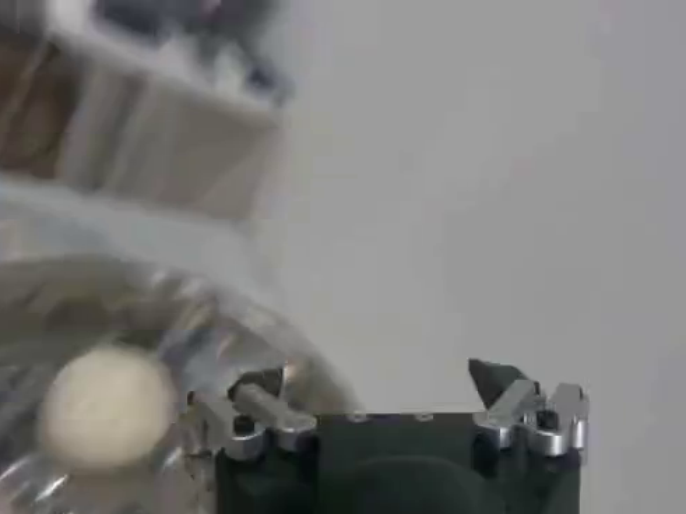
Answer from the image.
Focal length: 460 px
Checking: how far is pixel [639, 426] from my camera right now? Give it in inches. About 14.2 inches
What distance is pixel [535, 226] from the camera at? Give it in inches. About 18.0 inches
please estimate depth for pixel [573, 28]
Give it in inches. About 18.0 inches
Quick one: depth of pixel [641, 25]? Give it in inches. About 16.0 inches
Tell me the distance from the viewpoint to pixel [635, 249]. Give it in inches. About 15.2 inches
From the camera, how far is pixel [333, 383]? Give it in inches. About 13.2 inches
